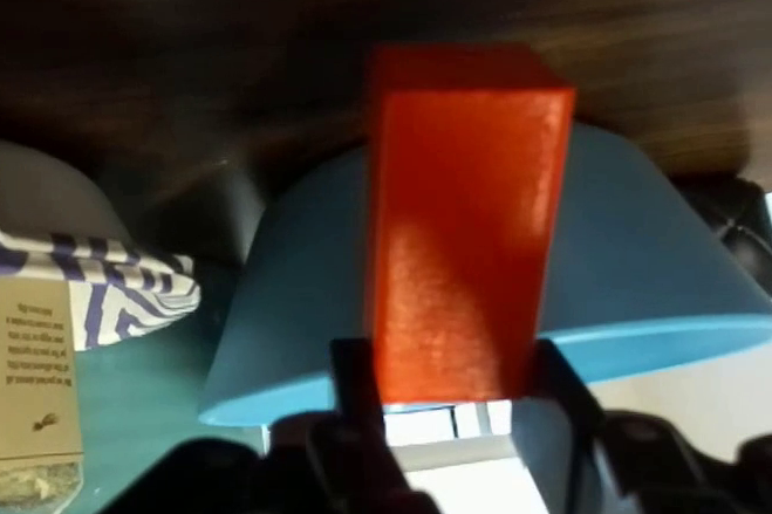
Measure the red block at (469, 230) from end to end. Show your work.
Actual size: about 6.5 cm
Edge pixels: (467, 400), (472, 46)
Apparent size = sqrt((472 - 467)^2 + (400 - 46)^2) = 354 px
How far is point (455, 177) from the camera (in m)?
0.145
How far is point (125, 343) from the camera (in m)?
0.295
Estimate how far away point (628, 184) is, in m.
0.226
